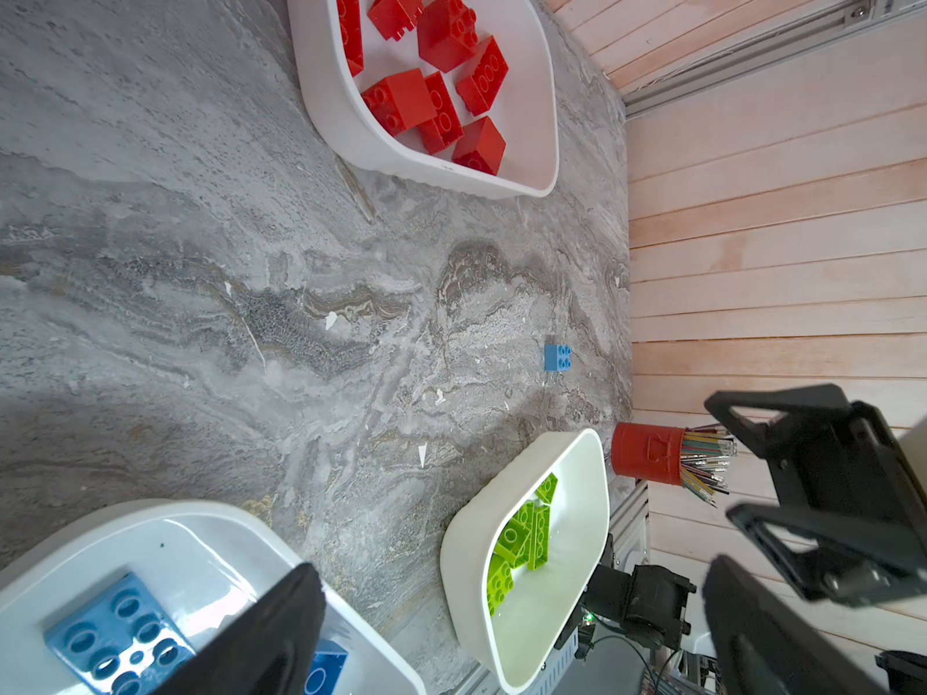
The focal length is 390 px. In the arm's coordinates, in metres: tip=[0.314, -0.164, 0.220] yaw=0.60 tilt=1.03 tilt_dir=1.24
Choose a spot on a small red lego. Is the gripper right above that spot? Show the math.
Small red lego: pixel (398, 99)
Where the gripper would land: (209, 475)
Error right in the picture: about 0.086 m
Error up in the picture: about 0.237 m
Picture right, in the arm's axes = (cos(yaw), sin(yaw)) = (cos(0.60), sin(0.60)) = (0.825, 0.565)
Picture up, in the arm's axes = (-sin(yaw), cos(yaw)) = (-0.565, 0.825)
Move = error right * picture right + error up * picture up = 0.086 * (0.825, 0.565) + 0.237 * (-0.565, 0.825) = (-0.063, 0.244) m
Goal = tip + move = (0.314, -0.164) + (-0.063, 0.244) = (0.251, 0.080) m
Distance to move = sqrt((-0.063)^2 + 0.244^2) = 0.252 m
Lined up (within 0.02 m)? 0.252 >= 0.02, so no
